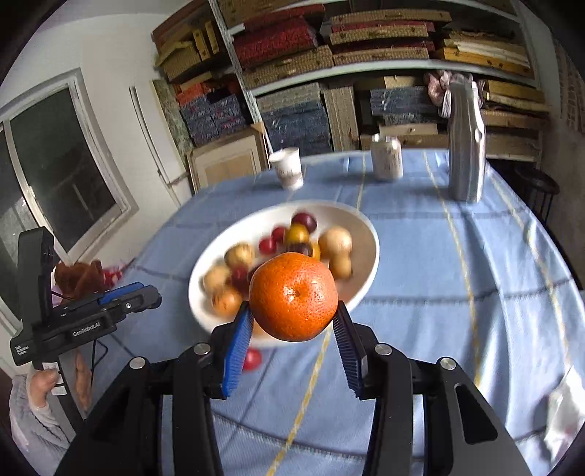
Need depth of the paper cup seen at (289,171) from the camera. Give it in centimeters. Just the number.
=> 49.1
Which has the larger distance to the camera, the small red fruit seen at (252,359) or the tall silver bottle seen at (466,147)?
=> tall silver bottle
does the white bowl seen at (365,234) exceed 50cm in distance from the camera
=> no
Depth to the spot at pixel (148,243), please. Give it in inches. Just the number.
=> 20.3
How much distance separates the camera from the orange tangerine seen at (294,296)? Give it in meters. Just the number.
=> 0.101
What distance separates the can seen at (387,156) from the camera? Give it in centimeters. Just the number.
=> 39.1
